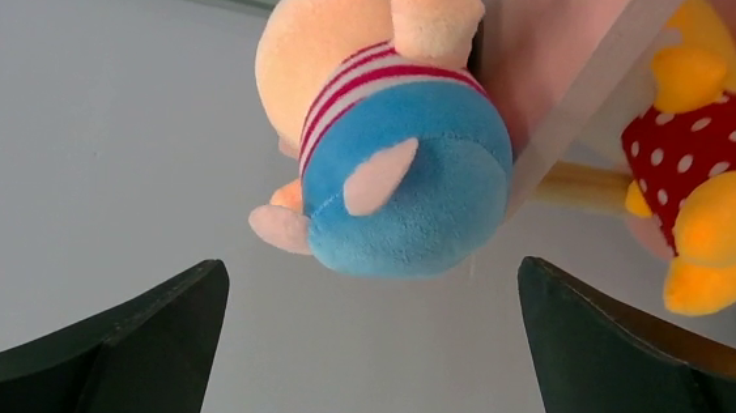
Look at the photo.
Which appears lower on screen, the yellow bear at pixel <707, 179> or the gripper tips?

The gripper tips.

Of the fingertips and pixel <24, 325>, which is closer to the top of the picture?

The fingertips.

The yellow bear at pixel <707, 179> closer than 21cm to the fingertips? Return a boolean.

True

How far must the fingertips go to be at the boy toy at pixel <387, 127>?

Approx. 4.3cm.

